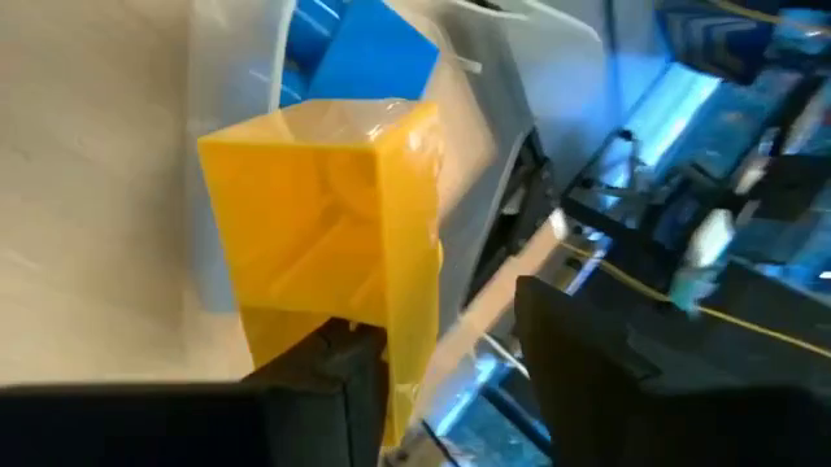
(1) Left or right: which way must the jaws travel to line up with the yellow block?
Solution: Left
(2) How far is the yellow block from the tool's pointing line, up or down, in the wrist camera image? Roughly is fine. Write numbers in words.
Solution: Up four centimetres
